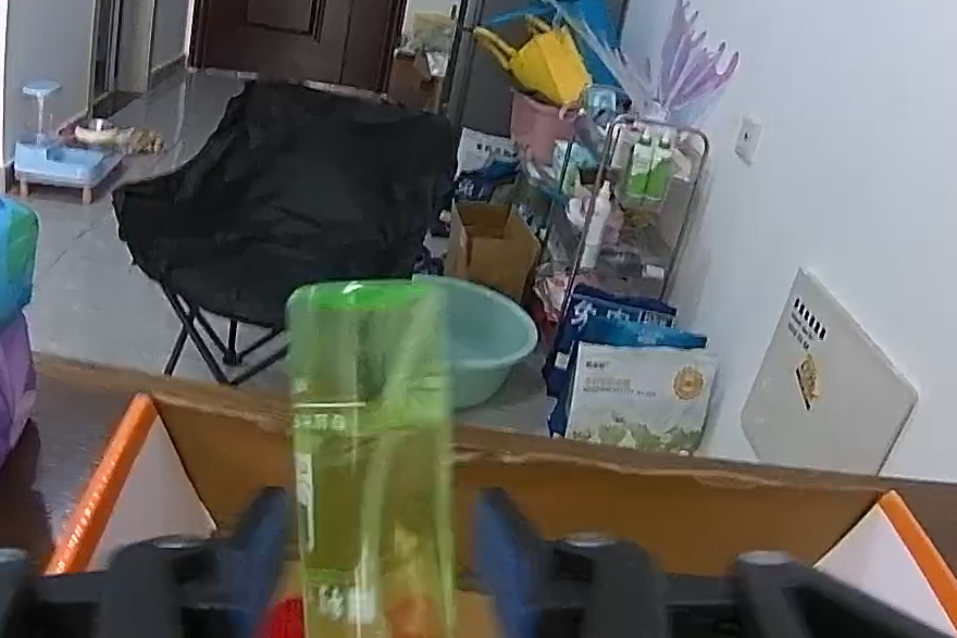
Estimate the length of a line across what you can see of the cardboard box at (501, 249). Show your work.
Physical size ≈ 23.8 cm
Opposite edges: (451, 230), (535, 262)
Apparent size = √((535 - 451)² + (262 - 230)²) = 90 px
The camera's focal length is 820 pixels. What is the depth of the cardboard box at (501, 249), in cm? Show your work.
Distance from the camera = focal length × physical size / apparent size = 820 × 23.8 / 90 = 216.8 cm
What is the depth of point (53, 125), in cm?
272.4
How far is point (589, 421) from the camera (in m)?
1.576
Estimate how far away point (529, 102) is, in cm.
248.5
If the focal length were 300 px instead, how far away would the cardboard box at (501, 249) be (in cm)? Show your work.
Distance from the camera = focal length × physical size / apparent size = 300 × 23.8 / 90 = 79.3 cm
